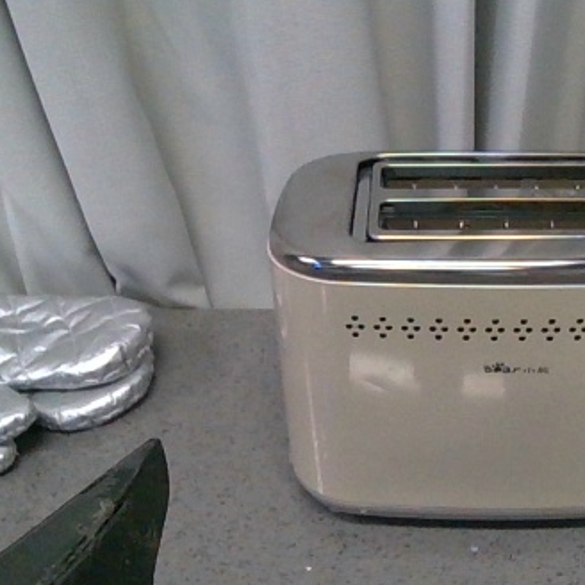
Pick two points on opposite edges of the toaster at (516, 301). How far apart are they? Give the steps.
Physical size ≈ 21.7 cm
Endpoints: (516, 154), (516, 518)
Size in pixels = 518 − 154 = 364 px
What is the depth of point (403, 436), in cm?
37.2
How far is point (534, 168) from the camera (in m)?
0.434
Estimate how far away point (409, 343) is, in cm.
34.0
